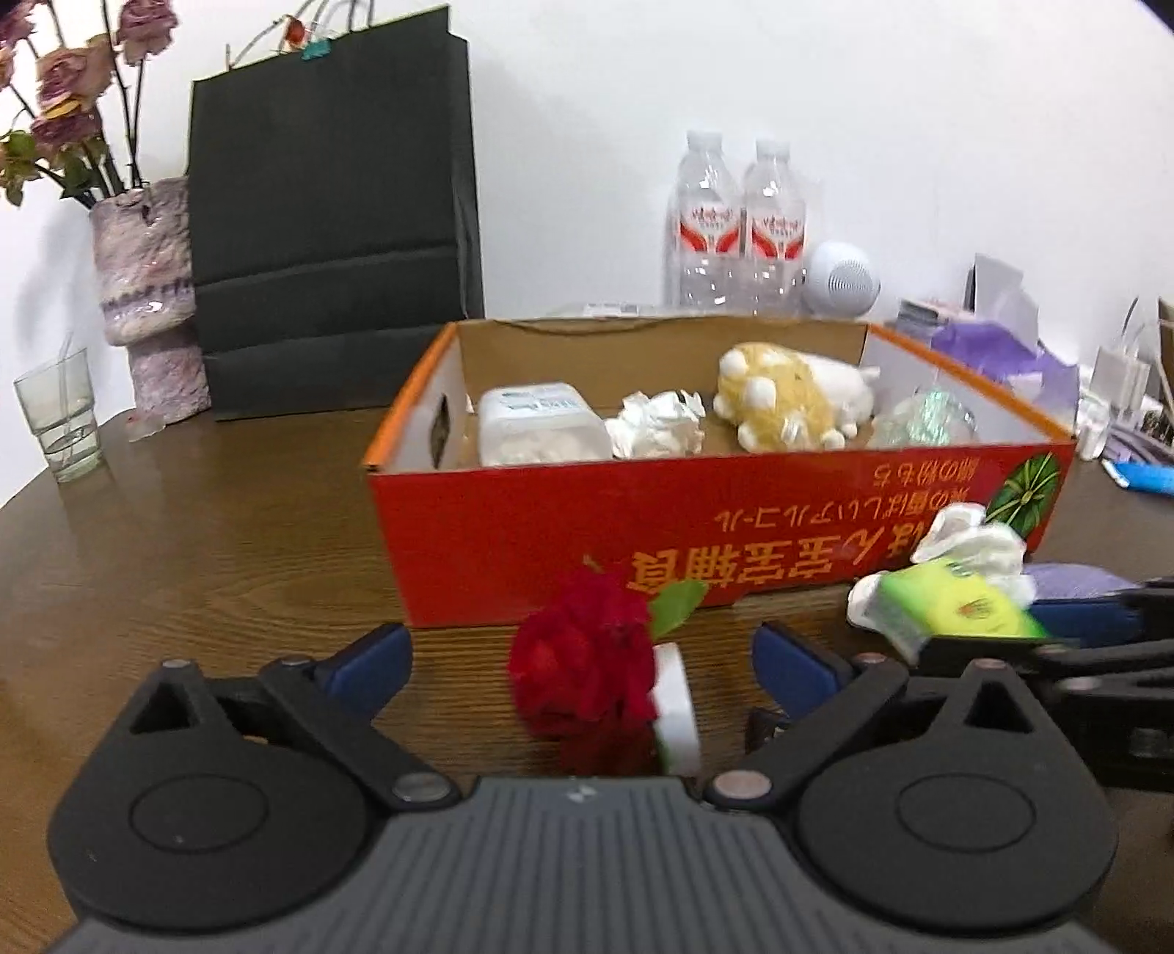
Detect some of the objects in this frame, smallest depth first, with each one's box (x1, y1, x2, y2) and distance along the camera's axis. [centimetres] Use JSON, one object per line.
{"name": "red rose flower", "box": [508, 567, 656, 739], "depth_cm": 13.3}
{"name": "crumpled white tissue", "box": [847, 503, 1037, 634], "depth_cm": 16.7}
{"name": "red cardboard box", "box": [365, 316, 1074, 627], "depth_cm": 18.2}
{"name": "clear plastic container", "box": [478, 382, 612, 467], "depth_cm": 27.1}
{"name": "yellow plush toy", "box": [714, 343, 846, 453], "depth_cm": 29.0}
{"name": "crumpled white tissue", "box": [605, 391, 705, 459], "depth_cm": 29.3}
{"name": "flower vase", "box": [90, 178, 211, 424], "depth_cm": 33.4}
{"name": "black paper bag", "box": [189, 7, 483, 418], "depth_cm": 35.7}
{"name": "purple plastic package", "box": [931, 321, 1079, 420], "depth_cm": 36.4}
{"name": "clear plastic bottle", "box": [675, 131, 742, 311], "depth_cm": 42.6}
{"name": "clear plastic bottle", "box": [739, 140, 806, 314], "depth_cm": 42.9}
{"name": "white round speaker", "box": [803, 241, 880, 318], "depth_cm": 44.5}

